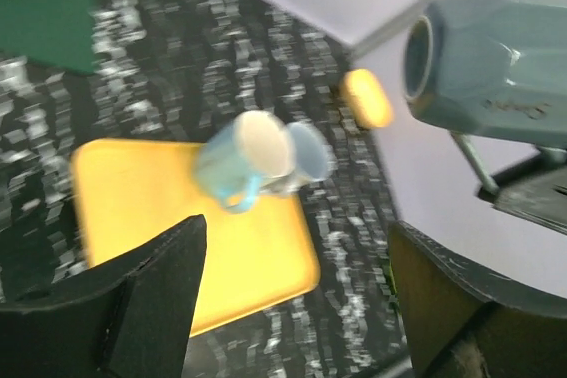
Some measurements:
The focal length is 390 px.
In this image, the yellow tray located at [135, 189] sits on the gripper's left.
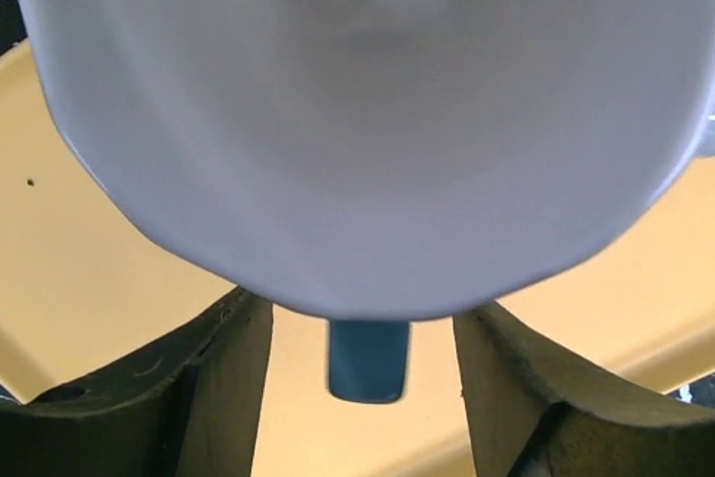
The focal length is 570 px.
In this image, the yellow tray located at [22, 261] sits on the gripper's left.
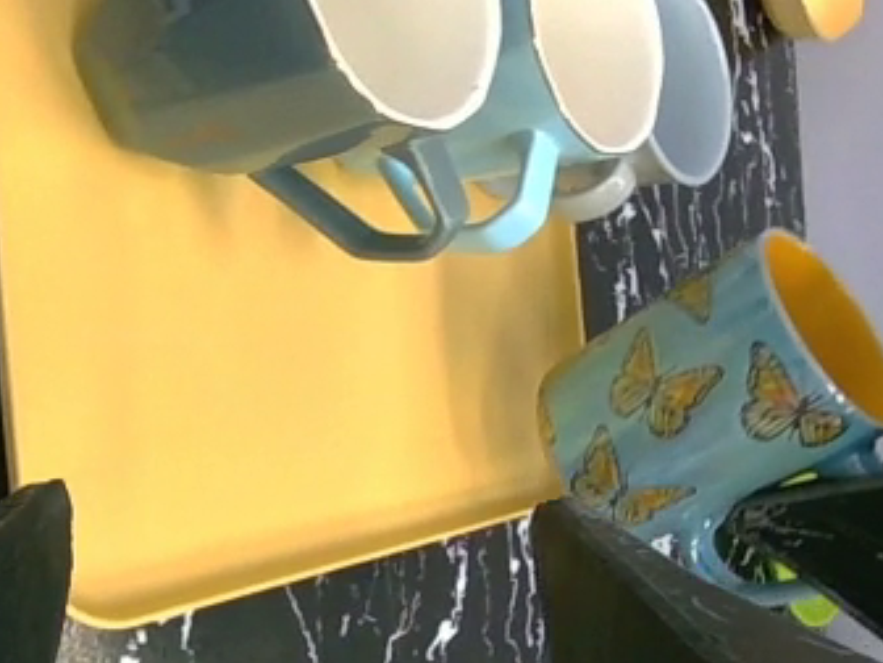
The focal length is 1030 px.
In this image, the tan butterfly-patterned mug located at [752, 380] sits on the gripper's right.
